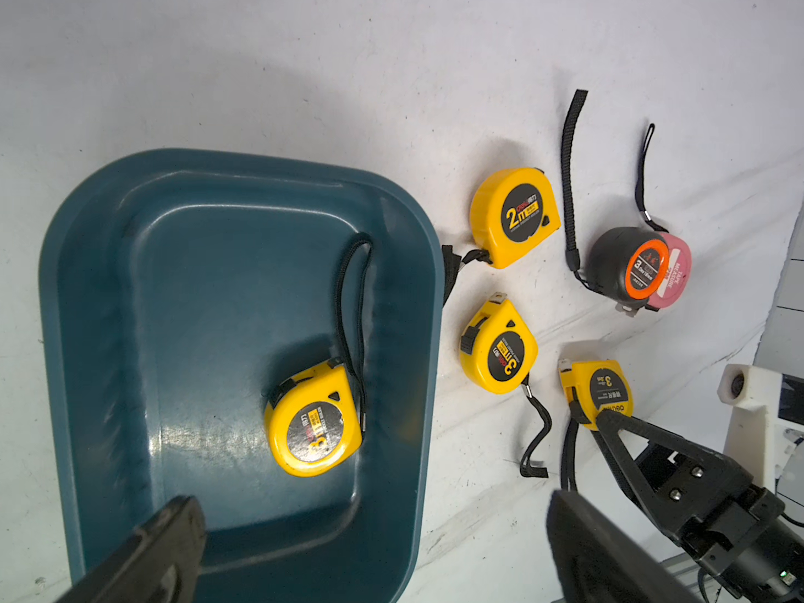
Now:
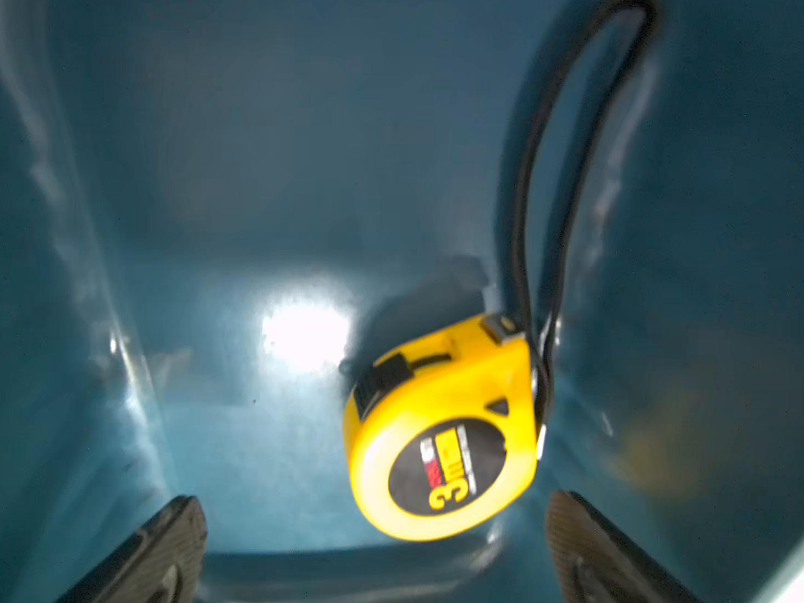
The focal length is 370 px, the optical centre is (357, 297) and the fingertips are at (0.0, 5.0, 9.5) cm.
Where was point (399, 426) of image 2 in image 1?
[290, 409]
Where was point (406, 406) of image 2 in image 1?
[292, 399]
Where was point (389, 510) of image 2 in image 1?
[290, 455]
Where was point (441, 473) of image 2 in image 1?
[312, 432]
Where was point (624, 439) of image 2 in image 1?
[402, 418]
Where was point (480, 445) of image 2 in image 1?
[329, 416]
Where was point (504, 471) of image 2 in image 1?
[343, 429]
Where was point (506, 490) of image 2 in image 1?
[346, 441]
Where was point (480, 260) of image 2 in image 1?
[327, 335]
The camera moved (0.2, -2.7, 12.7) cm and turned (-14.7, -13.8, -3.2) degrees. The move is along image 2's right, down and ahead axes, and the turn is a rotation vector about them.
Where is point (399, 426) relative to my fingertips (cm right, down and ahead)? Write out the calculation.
Same point in image 1: (290, 409)
Lens distortion: small
Corrected for the turn = (290, 409) rotated by (14.7, 13.8, 3.2) degrees = (378, 308)
Disparity in y = 308 − 426 = -118 px
Pixels from centre = 308 − 297 = 11 px
Depth = (focal length × move down − pixels from centre × move ahead) ÷ disparity = (370 × (-2.7) − 11 × 12.7) ÷ (-118) = (-999 − 139.7) ÷ (-118) = -1138.7 ÷ (-118) = 9.7 cm
Right of the camera ≈ 1.1 cm
Down from the camera ≈ 3.2 cm
From the fingertips = (right, down, depth) − fingertips = (1.1, 3.2, 9.7) − (0.0, 5.0, 9.5) = (1.1, -1.8, 0.2) cm
Between the fingers? maybe
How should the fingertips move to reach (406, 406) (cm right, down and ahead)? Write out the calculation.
Same point in image 1: (292, 399)
Lens distortion: small
Corrected for the turn = (292, 399) rotated by (14.7, 13.8, 3.2) degrees = (380, 299)
Disparity in y = 299 − 406 = -107 px
Pixels from centre = 299 − 297 = 2 px
Depth = (focal length × move down − pixels from centre × move ahead) ÷ disparity = (370 × (-2.7) − 2 × 12.7) ÷ (-107) = (-999 − 25.4) ÷ (-107) = -1024.4 ÷ (-107) = 9.6 cm
Right of the camera ≈ 1.2 cm
Down from the camera ≈ 2.6 cm
From the fingertips = (right, down, depth) − fingertips = (1.2, 2.6, 9.6) − (0.0, 5.0, 9.5) = (1.2, -2.4, 0.1) cm
Between the fingers? no
